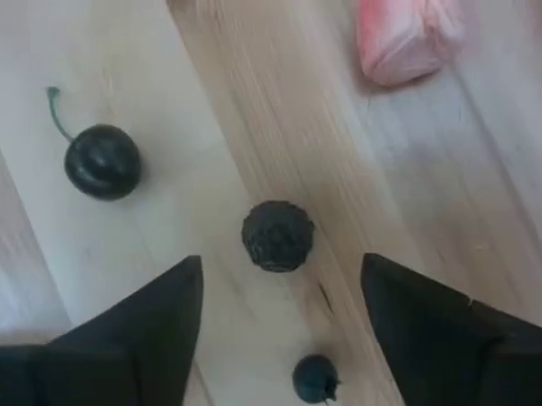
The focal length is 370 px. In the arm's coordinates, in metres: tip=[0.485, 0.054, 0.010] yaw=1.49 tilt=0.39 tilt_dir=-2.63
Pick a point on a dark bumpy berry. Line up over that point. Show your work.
Dark bumpy berry: pixel (278, 236)
Spot straight below the gripper: (284, 263)
Gap right in the picture ≈ -0.002 m
Gap up in the picture ≈ 0.009 m
Picture right, in the arm's axes = (cos(yaw), sin(yaw)) = (cos(1.49), sin(1.49)) = (0.081, 0.997)
Picture up, in the arm's axes = (-sin(yaw), cos(yaw)) = (-0.997, 0.081)
Move = gap right * picture right + gap up * picture up = -0.002 * (0.081, 0.997) + 0.009 * (-0.997, 0.081) = (-0.009, -0.001) m
Target = tip + move = (0.485, 0.054) + (-0.009, -0.001) = (0.476, 0.053) m
Distance to move = sqrt((-0.009)^2 + (-0.001)^2) = 0.009 m
Lined up before the move (within 0.02 m)? 0.009 < 0.02, so yes
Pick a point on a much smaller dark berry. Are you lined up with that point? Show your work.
Much smaller dark berry: pixel (314, 378)
Spot straight below the gripper: (284, 263)
Gap right in the picture ≈ 0.010 m
Gap up in the picture ≈ -0.037 m
Picture right, in the arm's axes = (cos(yaw), sin(yaw)) = (cos(1.49), sin(1.49)) = (0.081, 0.997)
Picture up, in the arm's axes = (-sin(yaw), cos(yaw)) = (-0.997, 0.081)
Move = gap right * picture right + gap up * picture up = 0.010 * (0.081, 0.997) + (-0.037) * (-0.997, 0.081) = (0.038, 0.007) m
Target = tip + move = (0.485, 0.054) + (0.038, 0.007) = (0.523, 0.061) m
Distance to move = sqrt(0.038^2 + 0.007^2) = 0.039 m
Lined up (within 0.02 m)? 0.039 >= 0.02, so no
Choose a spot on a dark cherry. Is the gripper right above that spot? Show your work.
Dark cherry: pixel (102, 160)
Spot straight below the gripper: (284, 263)
Gap right in the picture ≈ -0.059 m
Gap up in the picture ≈ 0.032 m
Picture right, in the arm's axes = (cos(yaw), sin(yaw)) = (cos(1.49), sin(1.49)) = (0.081, 0.997)
Picture up, in the arm's axes = (-sin(yaw), cos(yaw)) = (-0.997, 0.081)
Move = gap right * picture right + gap up * picture up = -0.059 * (0.081, 0.997) + 0.032 * (-0.997, 0.081) = (-0.037, -0.056) m
Target = tip + move = (0.485, 0.054) + (-0.037, -0.056) = (0.448, -0.002) m
Distance to move = sqrt((-0.037)^2 + (-0.056)^2) = 0.067 m
Lined up (within 0.02 m)? 0.067 >= 0.02, so no
